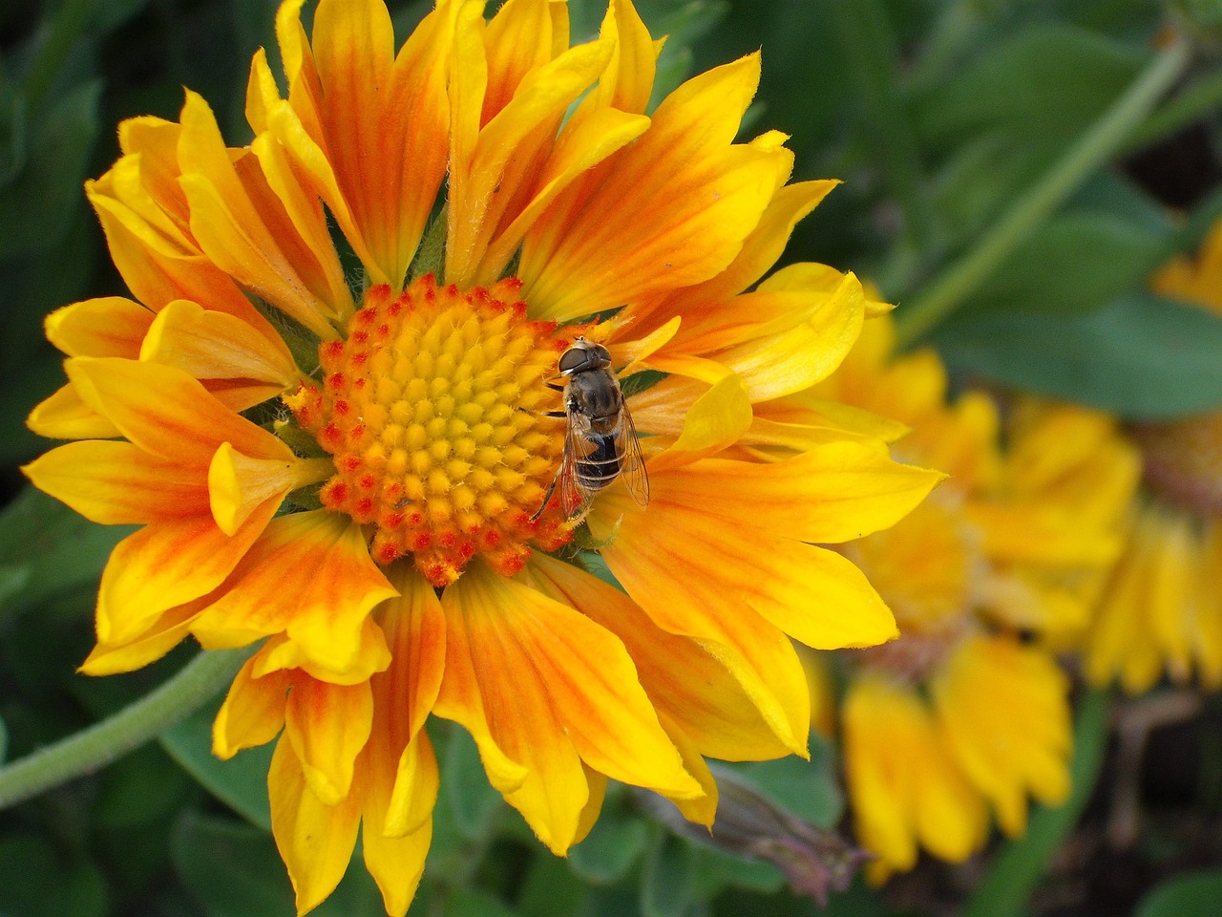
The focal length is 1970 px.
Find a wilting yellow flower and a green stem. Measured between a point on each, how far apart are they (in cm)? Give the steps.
Wilting yellow flower: at (972, 607), depth ≈ 22.7 cm
Green stem: at (1040, 200), depth ≈ 21.2 cm
Offset across the image ≈ 4.5 cm
Depth offset = 22.7 - 21.2 = 1.5 cm
Distance = √(offset across the image² + depth offset²) = √(4.5² + 1.5²) = 4.7 cm
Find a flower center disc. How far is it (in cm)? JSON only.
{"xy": [440, 427], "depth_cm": 14.7}
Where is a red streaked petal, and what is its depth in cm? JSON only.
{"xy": [803, 490], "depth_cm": 14.2}
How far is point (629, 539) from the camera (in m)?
0.148
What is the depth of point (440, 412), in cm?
14.8
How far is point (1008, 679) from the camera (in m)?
0.226
